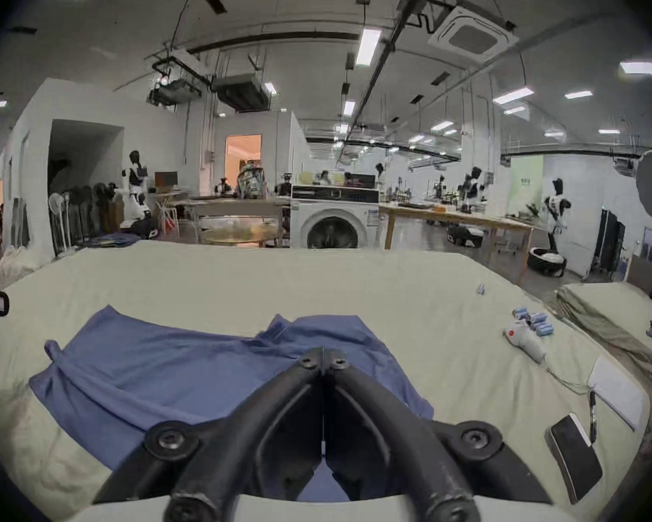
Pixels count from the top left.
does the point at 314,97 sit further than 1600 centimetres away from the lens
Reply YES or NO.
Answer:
NO
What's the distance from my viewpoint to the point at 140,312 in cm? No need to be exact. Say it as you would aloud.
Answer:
Thirty-nine centimetres
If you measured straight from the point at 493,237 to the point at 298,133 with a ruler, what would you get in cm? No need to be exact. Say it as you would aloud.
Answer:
Six hundred sixty-eight centimetres
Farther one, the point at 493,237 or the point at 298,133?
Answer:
The point at 298,133
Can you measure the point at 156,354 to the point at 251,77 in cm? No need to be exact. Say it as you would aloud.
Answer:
Five hundred seventy-eight centimetres
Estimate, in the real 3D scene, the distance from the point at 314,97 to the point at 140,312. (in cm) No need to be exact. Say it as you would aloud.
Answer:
Eight hundred eighty-three centimetres
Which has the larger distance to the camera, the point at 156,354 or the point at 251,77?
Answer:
The point at 251,77
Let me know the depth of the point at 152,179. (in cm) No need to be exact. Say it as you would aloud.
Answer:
Four hundred five centimetres
